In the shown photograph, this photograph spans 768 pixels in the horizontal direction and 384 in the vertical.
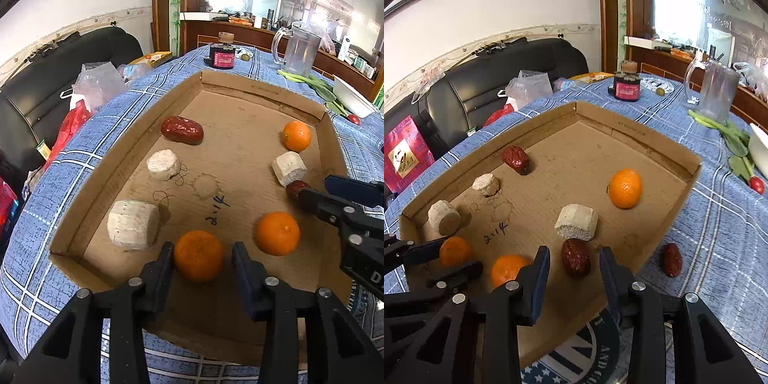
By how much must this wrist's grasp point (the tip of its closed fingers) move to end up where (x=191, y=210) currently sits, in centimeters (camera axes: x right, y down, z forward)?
(-0.9, -2.5, 1.8)

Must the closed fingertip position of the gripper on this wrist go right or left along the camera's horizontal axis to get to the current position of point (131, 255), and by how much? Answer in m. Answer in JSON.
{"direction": "left", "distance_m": 0.056}

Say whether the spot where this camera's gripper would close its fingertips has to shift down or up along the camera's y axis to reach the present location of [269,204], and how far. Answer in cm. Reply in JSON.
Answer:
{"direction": "up", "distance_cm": 2.9}

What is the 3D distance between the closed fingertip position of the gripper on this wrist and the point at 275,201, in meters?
0.076

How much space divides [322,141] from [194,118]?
177 mm

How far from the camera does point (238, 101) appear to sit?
24.5cm

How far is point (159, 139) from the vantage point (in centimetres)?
19.6

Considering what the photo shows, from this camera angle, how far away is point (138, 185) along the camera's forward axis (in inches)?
6.40

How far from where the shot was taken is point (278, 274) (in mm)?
116

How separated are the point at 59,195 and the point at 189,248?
0.462 feet

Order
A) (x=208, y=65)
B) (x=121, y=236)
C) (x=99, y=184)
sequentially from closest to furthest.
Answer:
(x=121, y=236) < (x=99, y=184) < (x=208, y=65)

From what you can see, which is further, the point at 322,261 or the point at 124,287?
the point at 322,261

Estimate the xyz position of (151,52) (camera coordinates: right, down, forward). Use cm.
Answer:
(-33.7, -110.7, 110.7)

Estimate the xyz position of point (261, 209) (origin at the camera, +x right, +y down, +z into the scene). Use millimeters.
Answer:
(59, 15, 147)

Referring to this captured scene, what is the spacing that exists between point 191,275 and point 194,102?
231 mm

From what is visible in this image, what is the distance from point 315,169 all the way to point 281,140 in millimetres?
55

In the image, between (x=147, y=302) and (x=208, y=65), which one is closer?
(x=147, y=302)

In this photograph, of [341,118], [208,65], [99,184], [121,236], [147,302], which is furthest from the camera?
[208,65]

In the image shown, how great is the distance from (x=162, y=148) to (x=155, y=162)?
39mm

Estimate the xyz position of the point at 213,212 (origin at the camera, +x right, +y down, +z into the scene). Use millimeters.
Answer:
(17, 16, 145)

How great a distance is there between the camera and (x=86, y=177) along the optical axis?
0.163 metres

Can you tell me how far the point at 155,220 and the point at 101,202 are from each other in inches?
2.11

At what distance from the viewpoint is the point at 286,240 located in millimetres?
108

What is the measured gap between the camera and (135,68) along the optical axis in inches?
28.83

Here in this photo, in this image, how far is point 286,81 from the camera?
1.064ft

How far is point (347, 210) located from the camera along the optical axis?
76 millimetres
